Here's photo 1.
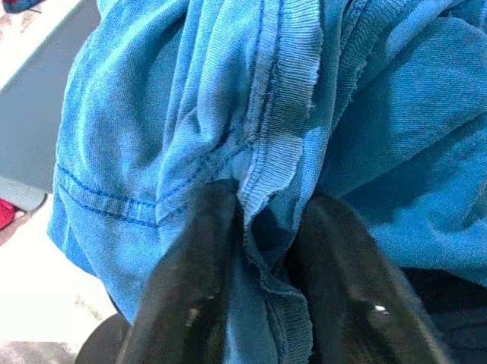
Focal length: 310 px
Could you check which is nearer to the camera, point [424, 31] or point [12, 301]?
point [424, 31]
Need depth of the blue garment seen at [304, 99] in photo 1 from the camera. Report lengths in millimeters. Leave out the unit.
79
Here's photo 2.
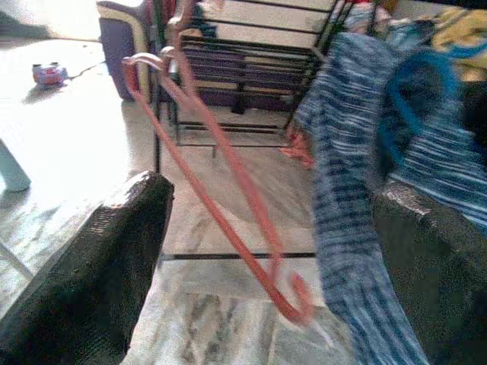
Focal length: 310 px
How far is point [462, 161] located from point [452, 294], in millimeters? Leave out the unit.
230
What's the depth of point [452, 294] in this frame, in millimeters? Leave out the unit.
64
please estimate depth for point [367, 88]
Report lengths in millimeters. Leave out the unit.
338
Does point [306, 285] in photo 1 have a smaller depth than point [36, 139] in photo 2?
Yes
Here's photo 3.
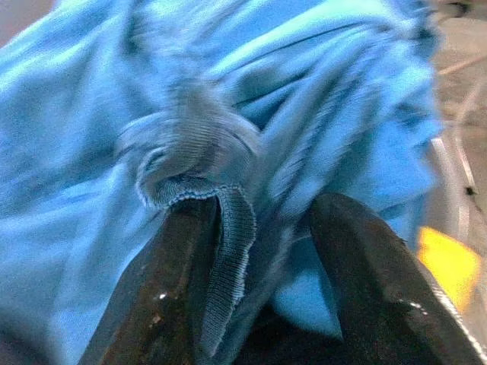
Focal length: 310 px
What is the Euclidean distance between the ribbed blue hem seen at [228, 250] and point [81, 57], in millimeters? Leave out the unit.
74
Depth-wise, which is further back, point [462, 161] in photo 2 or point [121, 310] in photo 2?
point [462, 161] in photo 2
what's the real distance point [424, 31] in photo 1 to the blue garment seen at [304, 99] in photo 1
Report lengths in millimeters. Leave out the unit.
39
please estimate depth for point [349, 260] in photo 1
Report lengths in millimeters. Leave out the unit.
63
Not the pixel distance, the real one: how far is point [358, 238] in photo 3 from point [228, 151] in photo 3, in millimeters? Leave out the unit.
40
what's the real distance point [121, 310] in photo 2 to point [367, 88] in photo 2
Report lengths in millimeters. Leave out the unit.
340
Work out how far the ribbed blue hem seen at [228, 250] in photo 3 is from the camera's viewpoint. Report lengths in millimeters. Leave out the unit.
89
